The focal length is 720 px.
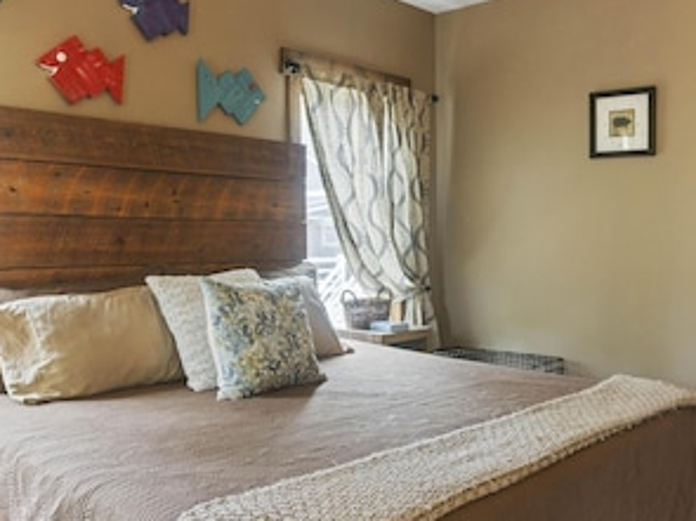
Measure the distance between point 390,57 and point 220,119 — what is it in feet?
4.46

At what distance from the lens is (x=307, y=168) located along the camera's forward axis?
4.02 m

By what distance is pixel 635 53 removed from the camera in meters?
3.80

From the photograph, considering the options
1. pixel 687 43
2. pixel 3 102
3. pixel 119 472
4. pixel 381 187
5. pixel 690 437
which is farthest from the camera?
pixel 381 187

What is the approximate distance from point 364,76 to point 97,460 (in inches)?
113

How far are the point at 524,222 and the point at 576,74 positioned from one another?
0.92 meters

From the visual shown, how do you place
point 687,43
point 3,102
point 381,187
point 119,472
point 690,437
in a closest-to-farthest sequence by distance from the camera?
point 119,472
point 690,437
point 3,102
point 687,43
point 381,187

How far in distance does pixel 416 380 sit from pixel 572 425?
2.54 feet

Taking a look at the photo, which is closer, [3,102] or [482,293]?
[3,102]

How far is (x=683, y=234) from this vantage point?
12.0 ft

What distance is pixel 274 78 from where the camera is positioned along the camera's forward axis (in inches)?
148

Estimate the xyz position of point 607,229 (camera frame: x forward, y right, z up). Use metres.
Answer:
(3.94, 1.46, 0.17)

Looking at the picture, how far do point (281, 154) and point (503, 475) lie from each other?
95.6 inches

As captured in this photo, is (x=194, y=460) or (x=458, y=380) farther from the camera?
(x=458, y=380)

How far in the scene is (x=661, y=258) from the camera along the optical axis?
12.2 ft

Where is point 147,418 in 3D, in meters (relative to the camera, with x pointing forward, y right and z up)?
(2.23, -0.60, -0.48)

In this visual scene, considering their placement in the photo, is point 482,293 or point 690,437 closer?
point 690,437

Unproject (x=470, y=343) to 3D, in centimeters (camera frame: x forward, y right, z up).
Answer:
(464, 81, -54)

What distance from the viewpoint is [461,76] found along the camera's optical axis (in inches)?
183

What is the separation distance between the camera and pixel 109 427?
83.8 inches

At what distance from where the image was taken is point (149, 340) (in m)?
2.73

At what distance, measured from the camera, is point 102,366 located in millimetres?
2574

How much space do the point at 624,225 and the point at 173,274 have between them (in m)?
2.40
